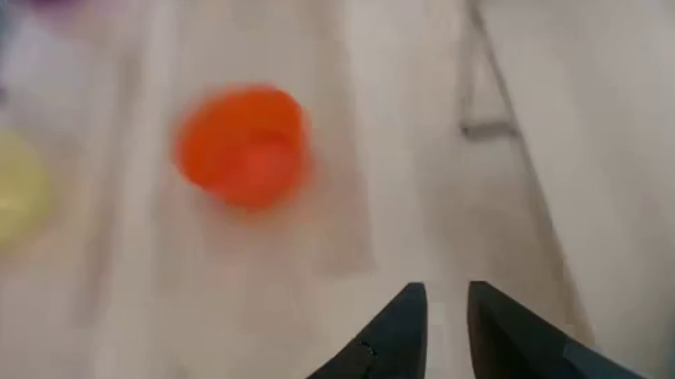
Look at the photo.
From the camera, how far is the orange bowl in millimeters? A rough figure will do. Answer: 442 millimetres
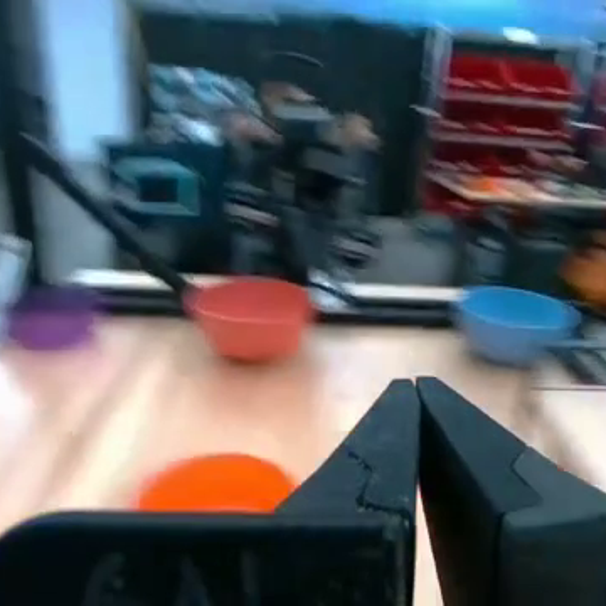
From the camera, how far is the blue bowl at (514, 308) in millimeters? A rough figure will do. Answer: 765 millimetres
